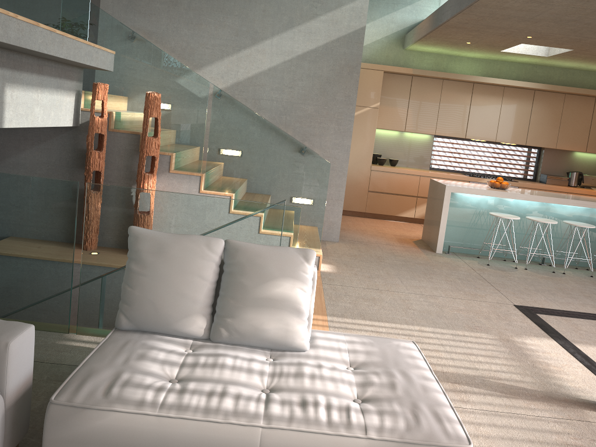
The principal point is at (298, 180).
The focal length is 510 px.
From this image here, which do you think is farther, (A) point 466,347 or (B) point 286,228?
(A) point 466,347

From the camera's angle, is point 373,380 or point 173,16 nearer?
point 373,380

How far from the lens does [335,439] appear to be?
6.14ft

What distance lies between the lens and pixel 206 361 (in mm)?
2273

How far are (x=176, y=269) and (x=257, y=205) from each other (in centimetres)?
81

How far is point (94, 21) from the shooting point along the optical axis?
511cm

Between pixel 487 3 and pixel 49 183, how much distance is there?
4.60 meters

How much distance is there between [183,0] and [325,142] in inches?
98.2

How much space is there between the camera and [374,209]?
8.73 m

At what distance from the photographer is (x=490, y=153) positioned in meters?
9.40

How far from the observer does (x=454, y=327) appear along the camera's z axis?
414cm

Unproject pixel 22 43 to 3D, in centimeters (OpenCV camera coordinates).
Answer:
(-182, -91, 341)

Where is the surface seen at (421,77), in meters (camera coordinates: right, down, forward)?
(2.08, -1.74, 8.70)

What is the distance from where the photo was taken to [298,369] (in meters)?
2.28

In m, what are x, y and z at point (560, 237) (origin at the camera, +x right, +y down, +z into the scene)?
(3.51, 0.77, 6.88)

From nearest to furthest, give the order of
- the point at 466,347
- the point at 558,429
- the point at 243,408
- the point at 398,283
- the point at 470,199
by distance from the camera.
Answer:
1. the point at 243,408
2. the point at 558,429
3. the point at 466,347
4. the point at 398,283
5. the point at 470,199

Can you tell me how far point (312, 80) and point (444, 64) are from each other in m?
3.62

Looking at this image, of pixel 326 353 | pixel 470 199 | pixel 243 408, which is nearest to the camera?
pixel 243 408

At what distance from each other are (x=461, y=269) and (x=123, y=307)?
14.8 feet

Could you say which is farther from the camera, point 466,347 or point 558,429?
point 466,347

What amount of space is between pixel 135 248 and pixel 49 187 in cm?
102

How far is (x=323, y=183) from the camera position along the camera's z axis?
5295 mm

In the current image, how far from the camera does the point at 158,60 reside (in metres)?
5.15
